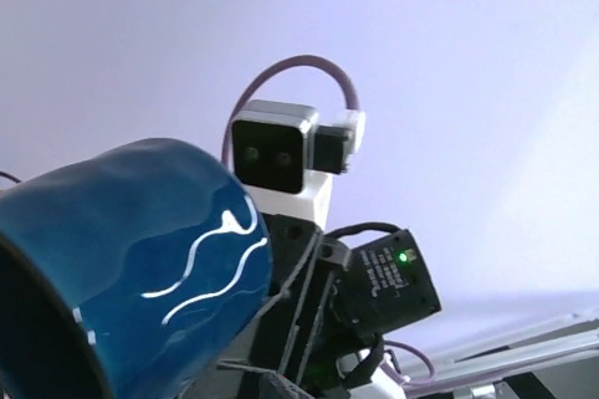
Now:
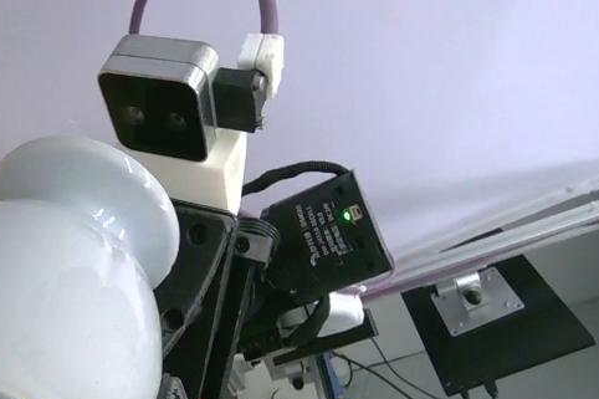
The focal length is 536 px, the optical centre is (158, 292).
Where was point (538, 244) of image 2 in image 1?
[548, 363]
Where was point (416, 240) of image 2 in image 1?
[432, 348]
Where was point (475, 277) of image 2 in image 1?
[490, 389]
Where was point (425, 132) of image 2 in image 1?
[450, 248]
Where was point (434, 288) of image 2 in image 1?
[450, 396]
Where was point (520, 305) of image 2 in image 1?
out of view
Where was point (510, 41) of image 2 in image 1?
[529, 177]
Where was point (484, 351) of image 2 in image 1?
out of view
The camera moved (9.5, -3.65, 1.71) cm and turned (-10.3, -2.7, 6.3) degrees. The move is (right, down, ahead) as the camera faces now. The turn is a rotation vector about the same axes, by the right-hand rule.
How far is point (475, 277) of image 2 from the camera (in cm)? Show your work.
In image 1: (490, 389)
Lens distortion: small
With the camera's turn undone = (490, 389) rotated by (10.3, 2.7, -6.3) degrees = (526, 254)
Shift in x = 526 - 475 = 51 px
Pixels from centre = 526 - 158 = 368 px
Depth = (focal length · move right - pixels from centre · move ahead) / shift = (536 · 9.5 - 368 · 1.71) / 51 = (5092 - 629.28) / 51 = 4462.72 / 51 = 87.5 cm
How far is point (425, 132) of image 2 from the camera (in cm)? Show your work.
In image 1: (450, 248)
Lens distortion: small
With the camera's turn undone = (450, 248) rotated by (10.3, 2.7, -6.3) degrees = (483, 110)
Shift in x = 483 - 425 = 58 px
Pixels from centre = 483 - 158 = 325 px
Depth = (focal length · move right - pixels from centre · move ahead) / shift = (536 · 9.5 - 325 · 1.71) / 58 = (5092 - 555.75) / 58 = 4536.25 / 58 = 78.2 cm
